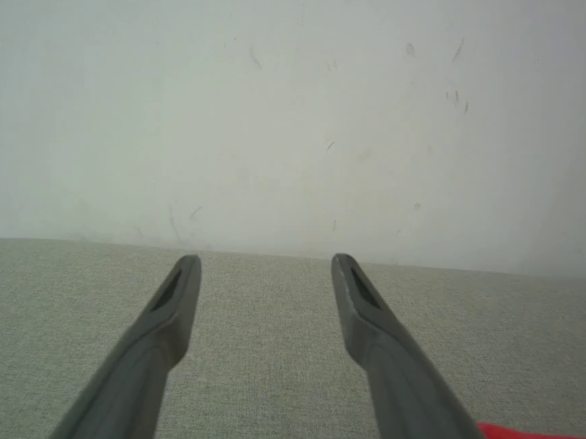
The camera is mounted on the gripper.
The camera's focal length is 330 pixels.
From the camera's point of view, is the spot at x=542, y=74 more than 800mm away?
No.
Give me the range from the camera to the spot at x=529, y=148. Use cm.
51.2cm.
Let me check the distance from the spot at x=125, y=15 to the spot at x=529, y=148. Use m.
0.602m.
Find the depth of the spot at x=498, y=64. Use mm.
458mm.
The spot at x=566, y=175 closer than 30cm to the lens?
No.
